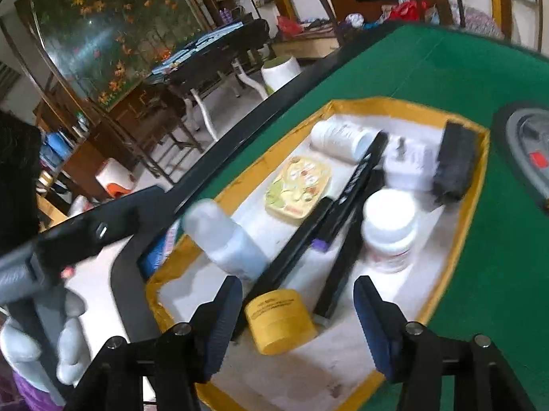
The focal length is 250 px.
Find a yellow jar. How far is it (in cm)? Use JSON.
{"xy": [280, 320], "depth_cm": 14.3}
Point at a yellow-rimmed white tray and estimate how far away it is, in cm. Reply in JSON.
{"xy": [471, 201], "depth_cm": 14.1}
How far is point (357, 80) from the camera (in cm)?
35.0
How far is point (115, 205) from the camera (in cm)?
9.3
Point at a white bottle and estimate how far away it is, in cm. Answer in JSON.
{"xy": [224, 238], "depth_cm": 16.3}
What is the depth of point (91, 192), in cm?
189.6
